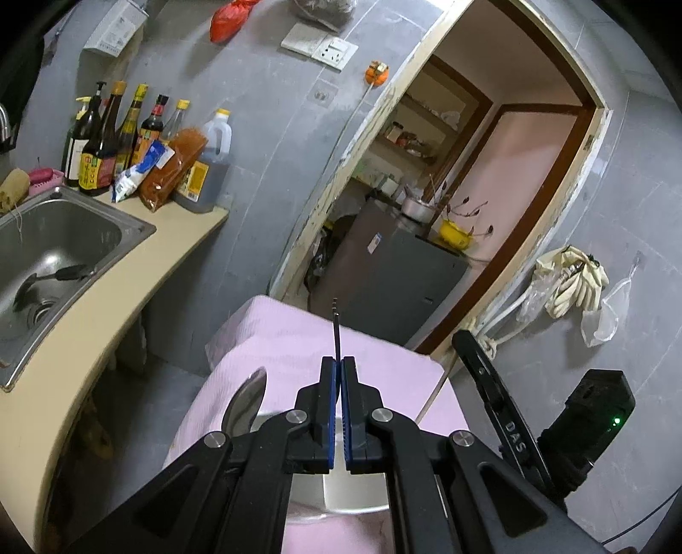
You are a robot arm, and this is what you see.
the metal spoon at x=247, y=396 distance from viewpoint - 11.6 cm
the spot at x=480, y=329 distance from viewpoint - 86.8 cm
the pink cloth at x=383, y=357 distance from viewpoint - 48.9 cm
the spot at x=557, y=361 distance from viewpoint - 63.0 cm
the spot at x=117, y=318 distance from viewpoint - 24.7 cm
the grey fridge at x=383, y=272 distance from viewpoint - 120.5 cm
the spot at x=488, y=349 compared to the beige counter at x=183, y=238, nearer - The beige counter at x=183, y=238
